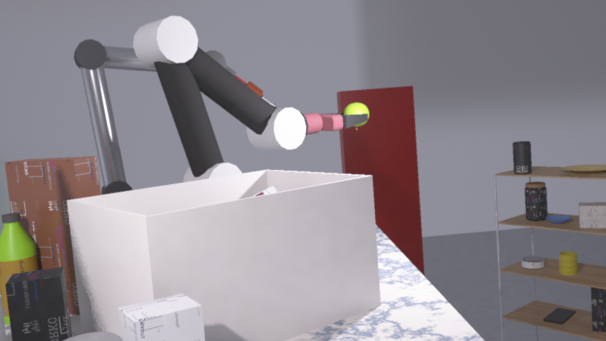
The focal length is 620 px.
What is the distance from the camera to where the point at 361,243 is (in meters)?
1.016

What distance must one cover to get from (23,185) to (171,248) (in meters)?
0.489

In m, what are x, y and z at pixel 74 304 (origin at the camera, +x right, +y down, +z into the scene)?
(-0.411, 0.241, 1.125)

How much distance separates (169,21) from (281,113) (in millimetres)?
303

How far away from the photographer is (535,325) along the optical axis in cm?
239.2

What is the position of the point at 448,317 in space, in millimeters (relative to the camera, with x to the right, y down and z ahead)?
(226, 228, 967)

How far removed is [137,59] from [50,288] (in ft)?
2.654

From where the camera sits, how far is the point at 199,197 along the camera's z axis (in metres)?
1.161

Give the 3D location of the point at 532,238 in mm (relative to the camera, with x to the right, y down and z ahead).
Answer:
(969, 286, 2637)

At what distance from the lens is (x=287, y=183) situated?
1.204 meters

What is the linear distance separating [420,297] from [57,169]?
674 millimetres

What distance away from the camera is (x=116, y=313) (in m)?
0.900

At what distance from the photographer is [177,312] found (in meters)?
0.705

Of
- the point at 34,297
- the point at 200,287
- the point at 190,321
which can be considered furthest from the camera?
the point at 34,297

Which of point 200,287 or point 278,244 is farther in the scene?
point 278,244

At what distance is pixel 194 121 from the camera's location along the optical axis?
1.261 metres

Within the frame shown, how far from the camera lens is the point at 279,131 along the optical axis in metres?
1.336

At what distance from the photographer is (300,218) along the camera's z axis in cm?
93.5

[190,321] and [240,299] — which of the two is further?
[240,299]

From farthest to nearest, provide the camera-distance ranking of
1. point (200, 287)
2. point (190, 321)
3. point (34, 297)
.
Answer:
point (34, 297) → point (200, 287) → point (190, 321)

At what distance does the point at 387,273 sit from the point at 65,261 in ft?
1.991

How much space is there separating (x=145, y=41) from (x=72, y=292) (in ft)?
1.612

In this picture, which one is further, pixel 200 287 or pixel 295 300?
pixel 295 300
